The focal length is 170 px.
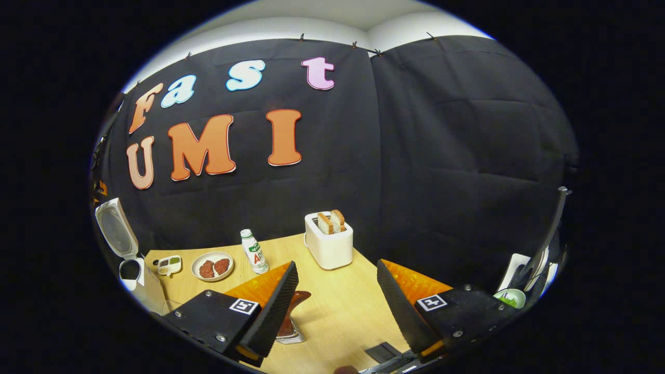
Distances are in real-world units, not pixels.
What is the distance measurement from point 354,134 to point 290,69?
55.5 centimetres

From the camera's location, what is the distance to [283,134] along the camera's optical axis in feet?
2.358

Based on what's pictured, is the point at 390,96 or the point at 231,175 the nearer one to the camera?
the point at 231,175

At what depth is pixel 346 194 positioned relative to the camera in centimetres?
95.0

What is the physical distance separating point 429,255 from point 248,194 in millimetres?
975

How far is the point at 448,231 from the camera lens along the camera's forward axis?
24.08 inches

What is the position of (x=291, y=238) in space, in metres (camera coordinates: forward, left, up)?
(0.762, 0.207, -0.269)

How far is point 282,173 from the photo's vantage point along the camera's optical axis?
0.766 meters

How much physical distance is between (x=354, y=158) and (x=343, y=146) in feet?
0.342

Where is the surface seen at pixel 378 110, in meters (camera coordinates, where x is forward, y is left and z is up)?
(0.894, -0.273, 0.556)

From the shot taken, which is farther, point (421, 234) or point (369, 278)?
point (421, 234)

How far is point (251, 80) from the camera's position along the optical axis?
558 mm

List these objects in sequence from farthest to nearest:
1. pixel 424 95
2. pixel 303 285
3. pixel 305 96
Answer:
1. pixel 305 96
2. pixel 424 95
3. pixel 303 285

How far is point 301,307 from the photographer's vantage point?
34.9cm

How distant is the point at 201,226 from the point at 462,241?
1.261 m

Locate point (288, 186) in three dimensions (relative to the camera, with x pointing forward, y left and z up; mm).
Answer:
(794, 225, 21)

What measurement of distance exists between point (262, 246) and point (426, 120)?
101.4 centimetres

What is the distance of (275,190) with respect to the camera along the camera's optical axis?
2.524 feet

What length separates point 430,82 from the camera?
0.529m

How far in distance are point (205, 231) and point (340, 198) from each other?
781 mm

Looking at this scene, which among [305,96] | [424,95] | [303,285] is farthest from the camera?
[305,96]

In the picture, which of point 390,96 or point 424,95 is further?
point 390,96

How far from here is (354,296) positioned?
0.388 meters
